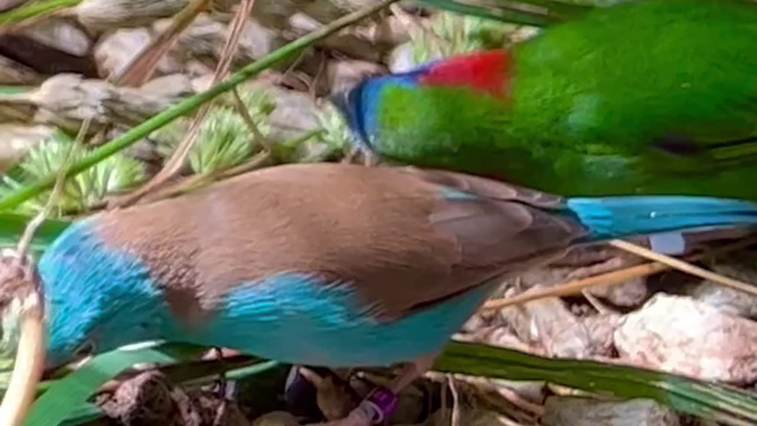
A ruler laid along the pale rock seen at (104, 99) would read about 1.0 inches.
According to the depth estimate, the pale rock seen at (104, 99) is 12.2 inches from the camera.
